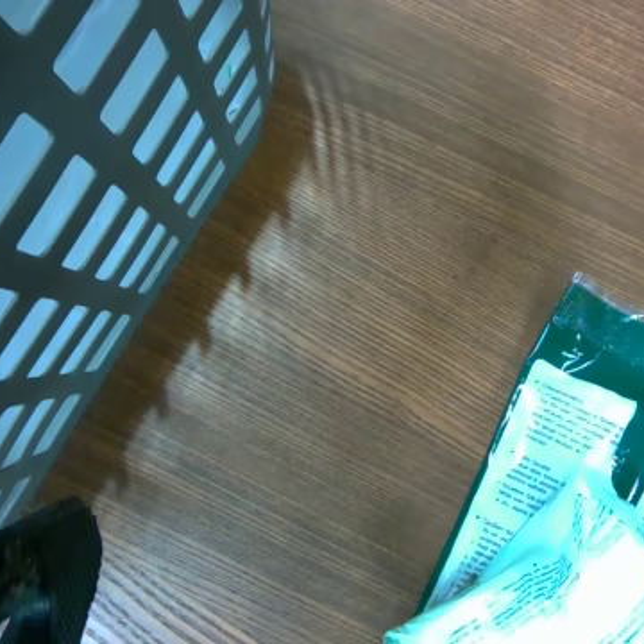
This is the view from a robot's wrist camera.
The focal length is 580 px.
Q1. How distant is the grey lattice basket near (45,124) from the gripper fingertips? Use a full sentence.
A1. The distance separating the grey lattice basket near (45,124) from the fingertips is 108 millimetres.

